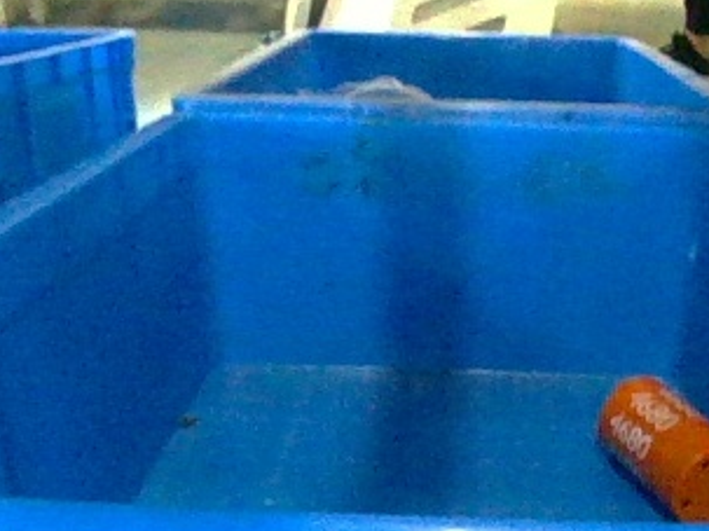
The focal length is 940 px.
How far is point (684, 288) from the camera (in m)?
0.561
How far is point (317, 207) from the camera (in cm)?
55.0
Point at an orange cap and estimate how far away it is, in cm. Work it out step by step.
Location: (675, 450)
Edge pixels: (644, 491), (703, 418)
Span in pixels = sqrt((703 - 644)^2 + (491 - 418)^2) = 94 px
Actual span ≈ 4.6 cm
Depth = focal length * actual span / span in pixels = 940 * 4.6 / 94 = 46.0 cm
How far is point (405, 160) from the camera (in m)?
0.538
